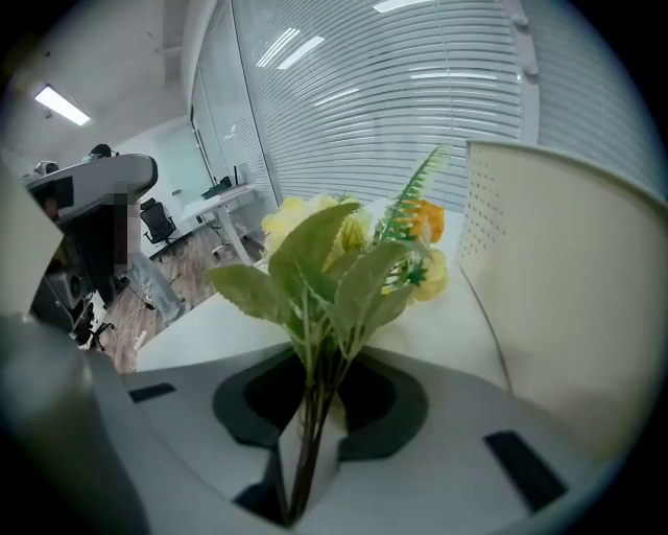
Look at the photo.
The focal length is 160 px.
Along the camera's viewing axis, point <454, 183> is 28.5 cm out.
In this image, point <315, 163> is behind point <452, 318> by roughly 44.0 cm.
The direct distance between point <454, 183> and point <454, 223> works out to 12.2 cm.
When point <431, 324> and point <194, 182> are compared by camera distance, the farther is point <194, 182>.
